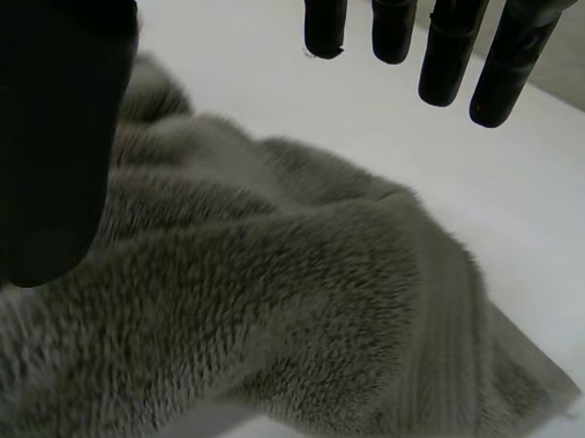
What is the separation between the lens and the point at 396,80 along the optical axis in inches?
20.55

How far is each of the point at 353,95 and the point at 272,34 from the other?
163 mm

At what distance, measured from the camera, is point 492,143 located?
1.465ft

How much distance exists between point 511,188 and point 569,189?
62 millimetres

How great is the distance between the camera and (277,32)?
0.57 m

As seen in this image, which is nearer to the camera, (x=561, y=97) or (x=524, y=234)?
(x=524, y=234)

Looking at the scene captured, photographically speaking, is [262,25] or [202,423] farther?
[262,25]

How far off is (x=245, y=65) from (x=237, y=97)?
73 mm

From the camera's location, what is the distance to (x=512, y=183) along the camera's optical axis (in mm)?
400

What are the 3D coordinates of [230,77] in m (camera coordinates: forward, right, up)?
(0.458, -0.062, 0.142)

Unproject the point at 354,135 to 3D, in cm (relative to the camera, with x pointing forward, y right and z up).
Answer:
(41.5, 5.7, 7.7)

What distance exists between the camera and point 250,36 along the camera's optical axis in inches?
21.55

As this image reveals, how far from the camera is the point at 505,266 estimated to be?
1.063ft

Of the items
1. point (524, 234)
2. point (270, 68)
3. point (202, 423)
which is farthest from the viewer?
point (270, 68)

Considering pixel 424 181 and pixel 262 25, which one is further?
pixel 262 25

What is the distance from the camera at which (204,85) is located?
0.44 m

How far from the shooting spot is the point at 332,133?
411 mm

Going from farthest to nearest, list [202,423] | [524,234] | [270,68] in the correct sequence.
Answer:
1. [270,68]
2. [524,234]
3. [202,423]

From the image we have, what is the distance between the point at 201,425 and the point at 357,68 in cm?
43.2

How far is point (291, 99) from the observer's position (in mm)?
443

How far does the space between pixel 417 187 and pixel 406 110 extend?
0.13 metres

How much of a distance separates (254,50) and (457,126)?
0.788ft

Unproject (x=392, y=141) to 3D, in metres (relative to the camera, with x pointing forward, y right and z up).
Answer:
(0.418, 0.093, 0.072)
